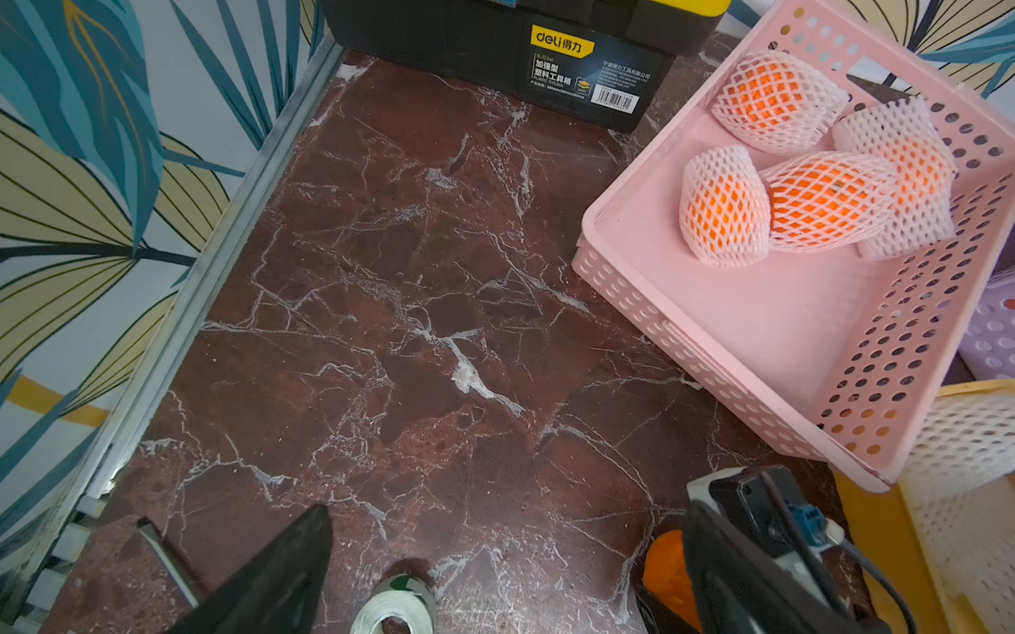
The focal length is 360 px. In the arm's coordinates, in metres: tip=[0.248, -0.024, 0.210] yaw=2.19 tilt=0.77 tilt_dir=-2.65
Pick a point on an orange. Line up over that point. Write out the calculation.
Orange: at (667, 582)
Going straight down, the gripper lands at: (475, 458)
Offset right in the picture ≈ 0.130 m
Offset up in the picture ≈ -0.073 m
Picture right, in the arm's axes = (cos(yaw), sin(yaw)) = (cos(2.19), sin(2.19)) = (-0.580, 0.814)
Picture up, in the arm's axes = (-sin(yaw), cos(yaw)) = (-0.814, -0.580)
Move = offset right × picture right + offset up × picture up = 0.130 × (-0.580, 0.814) + (-0.073) × (-0.814, -0.580) = (-0.016, 0.148) m
Target = tip + move = (0.248, -0.024) + (-0.016, 0.148) = (0.232, 0.124) m
Length of the move = √((-0.016)² + 0.148²) = 0.149 m
Lined up before the move (within 0.02 m)? 0.149 ≥ 0.02, so no
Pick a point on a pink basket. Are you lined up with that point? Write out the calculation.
Pink basket: at (819, 339)
Going straight down, the gripper lands at: (475, 458)
Offset right in the picture ≈ 0.317 m
Offset up in the picture ≈ 0.096 m
Picture right, in the arm's axes = (cos(yaw), sin(yaw)) = (cos(2.19), sin(2.19)) = (-0.580, 0.814)
Picture up, in the arm's axes = (-sin(yaw), cos(yaw)) = (-0.814, -0.580)
Move = offset right × picture right + offset up × picture up = 0.317 × (-0.580, 0.814) + 0.096 × (-0.814, -0.580) = (-0.262, 0.202) m
Target = tip + move = (0.248, -0.024) + (-0.262, 0.202) = (-0.014, 0.178) m
Length of the move = √((-0.262)² + 0.202²) = 0.331 m
Lined up (within 0.02 m)? 0.331 ≥ 0.02, so no
